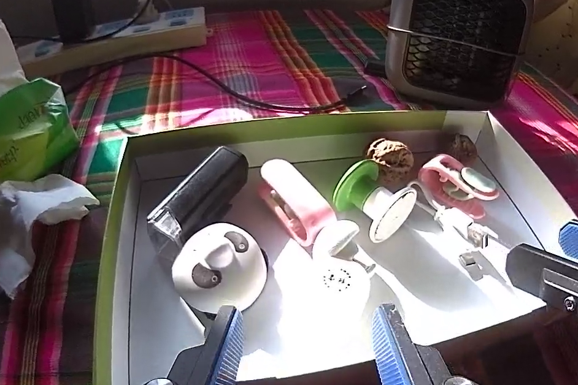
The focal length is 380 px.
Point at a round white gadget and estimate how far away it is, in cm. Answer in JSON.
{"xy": [219, 267], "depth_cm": 15.9}
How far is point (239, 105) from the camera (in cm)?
28.5
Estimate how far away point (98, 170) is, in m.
0.23
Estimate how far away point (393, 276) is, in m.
0.19
